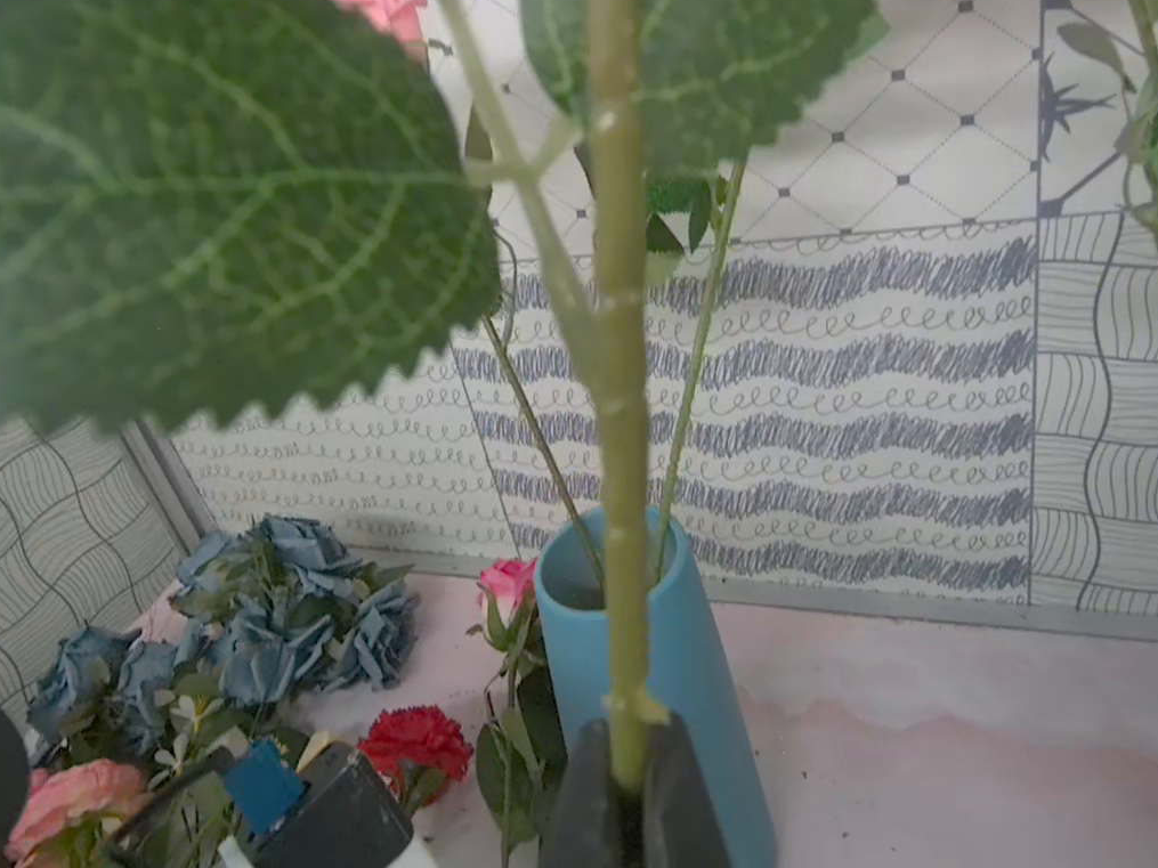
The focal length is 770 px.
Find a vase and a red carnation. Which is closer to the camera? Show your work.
Vase: at (691, 683), depth: about 33.7 cm
Red carnation: at (418, 749), depth: about 47.8 cm
Compare the depths: 33.7 < 47.8
Closer: vase
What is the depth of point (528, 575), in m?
0.523
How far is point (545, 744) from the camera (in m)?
0.472
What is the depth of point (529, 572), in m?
0.526
